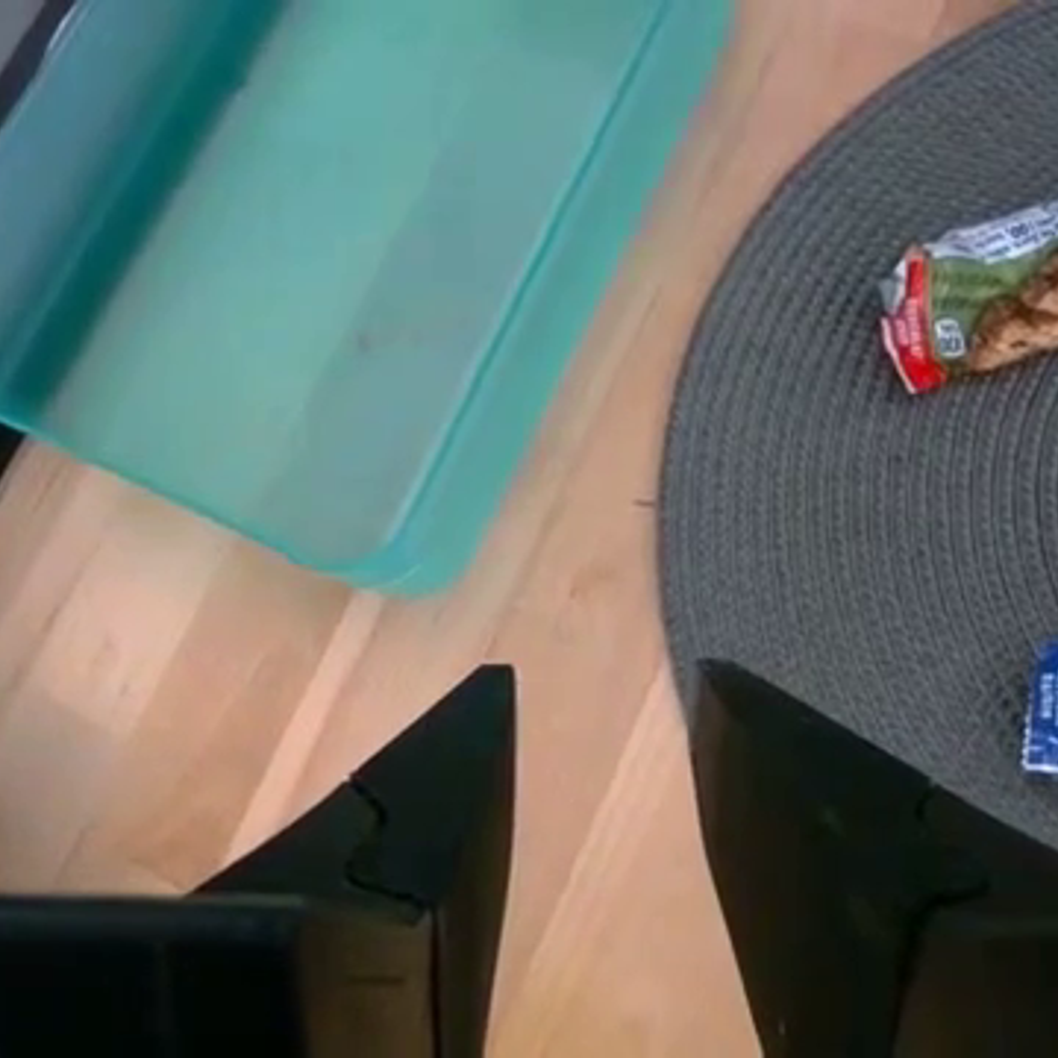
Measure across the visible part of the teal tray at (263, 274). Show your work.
Real size: about 19.9 cm
Opposite edges: (46, 61), (590, 320)
Size in pixels = sqrt((590 - 46)^2 + (320 - 61)^2) = 603 px
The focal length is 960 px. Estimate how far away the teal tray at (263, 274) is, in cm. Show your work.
Depth = focal length * real size / size in pixels = 960 * 19.9 / 603 = 31.7 cm
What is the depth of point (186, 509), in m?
0.320
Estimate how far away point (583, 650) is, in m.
0.274
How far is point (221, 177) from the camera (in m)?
0.359
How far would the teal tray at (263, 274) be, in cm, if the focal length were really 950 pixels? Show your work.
Depth = focal length * real size / size in pixels = 950 * 19.9 / 603 = 31.4 cm
